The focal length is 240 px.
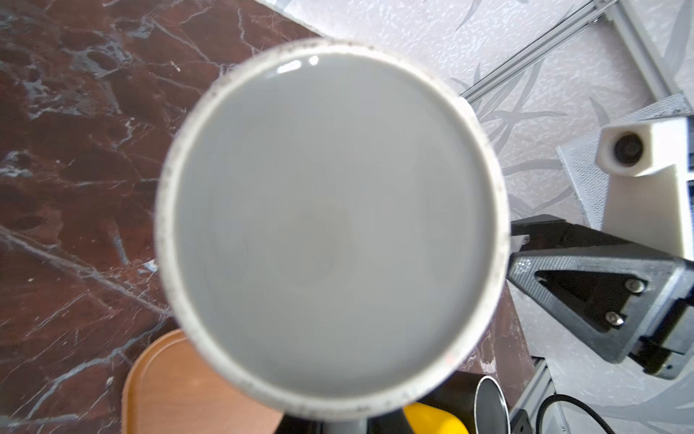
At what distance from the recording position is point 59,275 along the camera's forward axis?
0.574 feet

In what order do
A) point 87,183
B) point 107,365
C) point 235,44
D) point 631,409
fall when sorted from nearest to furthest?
point 107,365, point 87,183, point 235,44, point 631,409

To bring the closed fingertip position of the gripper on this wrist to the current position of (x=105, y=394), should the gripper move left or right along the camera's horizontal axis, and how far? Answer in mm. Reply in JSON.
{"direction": "left", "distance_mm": 170}

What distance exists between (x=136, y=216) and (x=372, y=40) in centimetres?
53.3

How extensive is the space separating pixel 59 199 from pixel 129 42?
16.3 cm

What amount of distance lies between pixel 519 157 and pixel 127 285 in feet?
2.793

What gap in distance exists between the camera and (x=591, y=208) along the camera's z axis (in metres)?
0.519

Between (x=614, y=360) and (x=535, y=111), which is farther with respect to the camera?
(x=535, y=111)

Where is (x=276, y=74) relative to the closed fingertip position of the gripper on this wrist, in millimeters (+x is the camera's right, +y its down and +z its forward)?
(-13, -78, -45)

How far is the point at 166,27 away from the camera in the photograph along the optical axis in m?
0.273

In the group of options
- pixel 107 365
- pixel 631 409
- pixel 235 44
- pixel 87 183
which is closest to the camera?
pixel 107 365

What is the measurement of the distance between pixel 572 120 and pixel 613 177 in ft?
1.935

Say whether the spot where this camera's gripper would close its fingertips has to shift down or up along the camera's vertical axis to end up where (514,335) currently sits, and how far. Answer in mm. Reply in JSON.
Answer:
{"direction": "down", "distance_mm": 218}

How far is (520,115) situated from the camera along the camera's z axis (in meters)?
0.681

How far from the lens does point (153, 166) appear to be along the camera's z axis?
0.750ft

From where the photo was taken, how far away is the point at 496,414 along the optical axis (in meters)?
0.283

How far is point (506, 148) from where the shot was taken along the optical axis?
0.708m

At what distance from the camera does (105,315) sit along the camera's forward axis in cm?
18.3

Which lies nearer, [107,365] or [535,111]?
[107,365]

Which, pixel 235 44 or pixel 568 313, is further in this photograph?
pixel 235 44

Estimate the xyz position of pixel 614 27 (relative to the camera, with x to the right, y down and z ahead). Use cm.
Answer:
(59.7, -39.2, 54.0)

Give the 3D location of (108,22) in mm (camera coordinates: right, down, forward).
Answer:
(-234, -178, 239)

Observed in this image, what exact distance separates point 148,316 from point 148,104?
188 mm

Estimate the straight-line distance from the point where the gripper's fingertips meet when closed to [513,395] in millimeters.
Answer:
616

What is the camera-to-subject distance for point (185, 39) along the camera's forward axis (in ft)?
0.930

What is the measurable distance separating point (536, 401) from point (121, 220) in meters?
0.812

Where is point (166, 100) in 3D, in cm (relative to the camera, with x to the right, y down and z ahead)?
(-18.6, -11.2, 25.2)
